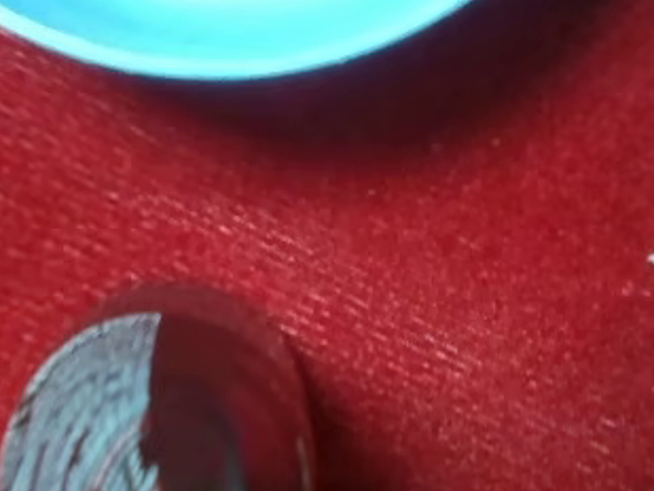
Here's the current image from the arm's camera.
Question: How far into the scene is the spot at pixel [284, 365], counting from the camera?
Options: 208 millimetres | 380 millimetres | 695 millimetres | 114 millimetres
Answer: 208 millimetres

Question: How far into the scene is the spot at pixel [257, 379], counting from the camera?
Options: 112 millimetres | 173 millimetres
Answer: 173 millimetres

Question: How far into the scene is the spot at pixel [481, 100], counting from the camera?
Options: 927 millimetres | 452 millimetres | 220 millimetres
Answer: 220 millimetres

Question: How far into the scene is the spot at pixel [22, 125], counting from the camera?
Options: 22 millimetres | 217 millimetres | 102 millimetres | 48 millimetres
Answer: 217 millimetres

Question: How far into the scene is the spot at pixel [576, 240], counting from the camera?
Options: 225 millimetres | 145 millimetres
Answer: 225 millimetres

